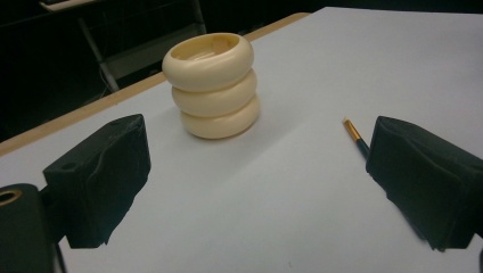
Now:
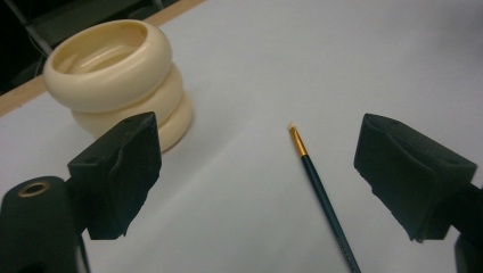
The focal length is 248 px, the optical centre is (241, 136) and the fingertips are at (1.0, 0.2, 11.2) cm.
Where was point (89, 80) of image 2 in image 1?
[195, 65]
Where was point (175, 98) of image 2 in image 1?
[248, 95]
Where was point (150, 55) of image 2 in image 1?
[240, 54]
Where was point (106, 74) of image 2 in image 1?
[207, 62]
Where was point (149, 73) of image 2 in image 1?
[238, 67]
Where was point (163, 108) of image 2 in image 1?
[240, 98]
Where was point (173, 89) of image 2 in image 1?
[249, 87]
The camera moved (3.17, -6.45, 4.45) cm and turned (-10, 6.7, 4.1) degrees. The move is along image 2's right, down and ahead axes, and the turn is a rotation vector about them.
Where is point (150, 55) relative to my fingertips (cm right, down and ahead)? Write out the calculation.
In image 1: (240, 54)
Lens distortion: small
With the camera's turn undone = (240, 54) rotated by (10, -6.7, -4.1) degrees = (202, 3)
Parallax in x = 202 - 150 = 52 px
Pixels from centre = 202 - 241 = -39 px
Depth = (focal length * move right - pixels from centre * move ahead) / parallax = (248 * 3.17 - (-39) * 4.45) / 52 = (786.16 - (-173.55)) / 52 = 959.71 / 52 = 18.5 cm
Right of the camera = (x - centre x) * depth / focal length = (150 - 241) * 18.5 / 248 = -6.8 cm
Down from the camera = (y - centre y) * depth / focal length = (55 - 136) * 18.5 / 248 = -6.0 cm
From the fingertips = (right, down, depth) - fingertips = (-6.8, -6.0, 18.5) - (1.0, 0.2, 11.2) = (-7.8, -6.2, 7.3) cm
Would closing now pinch that exact spot? no
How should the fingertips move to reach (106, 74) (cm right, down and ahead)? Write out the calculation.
In image 1: (207, 62)
Lens distortion: small
With the camera's turn undone = (207, 62) rotated by (10, -6.7, -4.1) degrees = (166, 13)
Parallax in y = 13 - 74 = -61 px
Pixels from centre = 13 - 136 = -123 px
Depth = (focal length * move down - pixels from centre * move ahead) / parallax = (248 * (-6.45) - (-123) * 4.45) / (-61) = (-1599.6 - (-547.35)) / (-61) = -1052.25 / (-61) = 17.2 cm
Right of the camera = (x - centre x) * depth / focal length = (106 - 241) * 17.2 / 248 = -9.4 cm
Down from the camera = (y - centre y) * depth / focal length = (74 - 136) * 17.2 / 248 = -4.3 cm
From the fingertips = (right, down, depth) - fingertips = (-9.4, -4.3, 17.2) - (1.0, 0.2, 11.2) = (-10.4, -4.5, 6.0) cm
Would closing now pinch that exact spot? no
